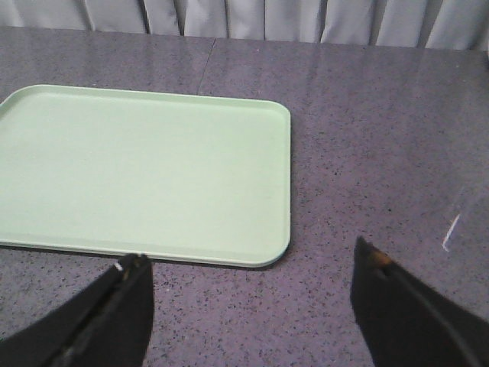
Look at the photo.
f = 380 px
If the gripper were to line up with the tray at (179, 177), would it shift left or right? left
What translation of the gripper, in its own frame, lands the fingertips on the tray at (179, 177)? left 7.3cm, down 7.6cm, forward 28.3cm
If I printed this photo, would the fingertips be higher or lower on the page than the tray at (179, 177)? lower
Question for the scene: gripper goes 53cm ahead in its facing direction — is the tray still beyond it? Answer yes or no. no
